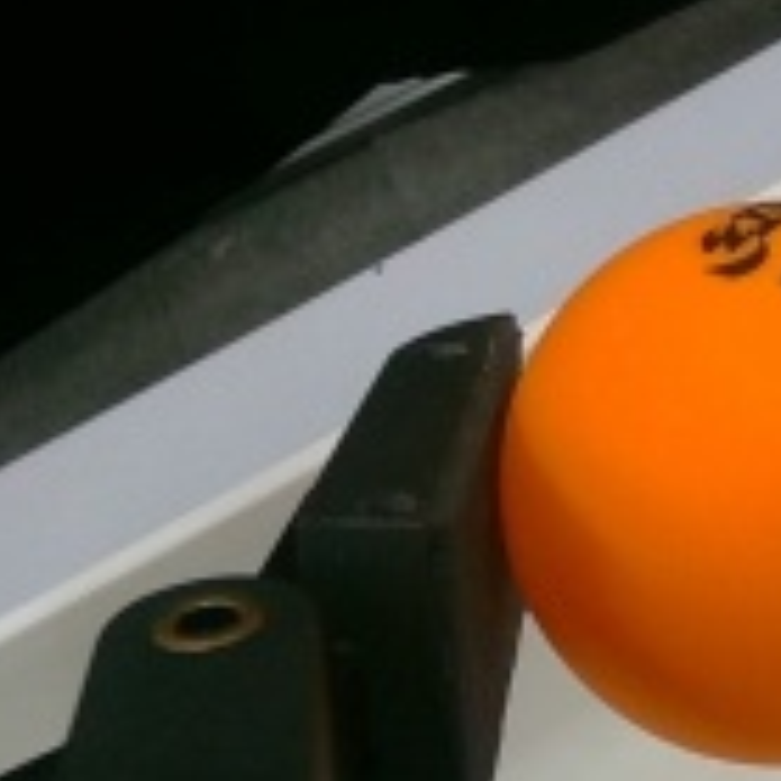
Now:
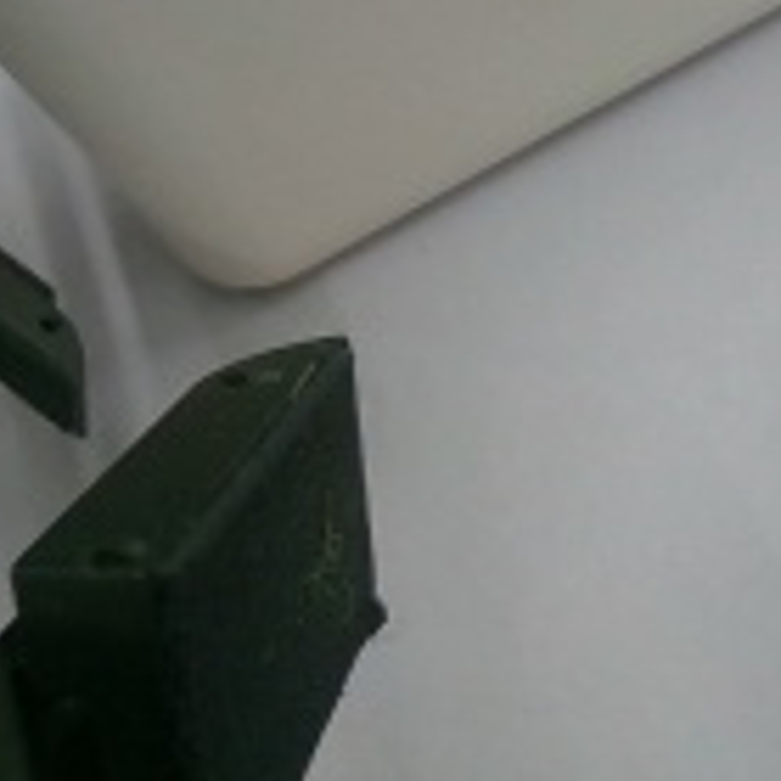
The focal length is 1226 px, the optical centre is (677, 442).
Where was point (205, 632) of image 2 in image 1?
on the gripper
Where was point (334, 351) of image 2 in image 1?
on the gripper
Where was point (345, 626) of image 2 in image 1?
on the gripper
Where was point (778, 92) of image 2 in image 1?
out of view
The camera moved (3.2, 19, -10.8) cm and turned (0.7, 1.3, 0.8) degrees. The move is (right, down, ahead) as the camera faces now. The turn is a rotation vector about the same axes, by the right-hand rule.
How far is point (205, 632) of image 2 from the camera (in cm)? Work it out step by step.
In image 1: it moves with the camera, so can't triangulate
Depth by eye ≈ 7.4 cm
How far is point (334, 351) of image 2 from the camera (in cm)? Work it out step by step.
In image 1: it moves with the camera, so can't triangulate
Depth by eye ≈ 10.1 cm
